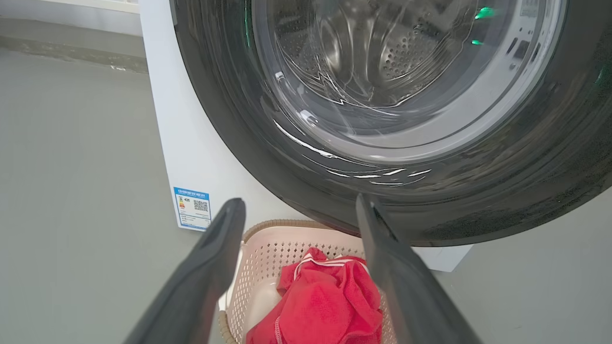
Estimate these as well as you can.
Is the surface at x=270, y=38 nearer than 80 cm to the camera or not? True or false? True.
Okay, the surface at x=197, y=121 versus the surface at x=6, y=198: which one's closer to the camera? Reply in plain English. The surface at x=197, y=121, by the look of it.
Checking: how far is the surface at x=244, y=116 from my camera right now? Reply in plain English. Depth: 37.4 cm.
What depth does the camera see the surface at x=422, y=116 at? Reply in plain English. Close to 39.5 cm.
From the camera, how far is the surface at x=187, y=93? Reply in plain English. Maybe 38.3 cm.
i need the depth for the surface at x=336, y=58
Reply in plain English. About 36.1 cm from the camera.
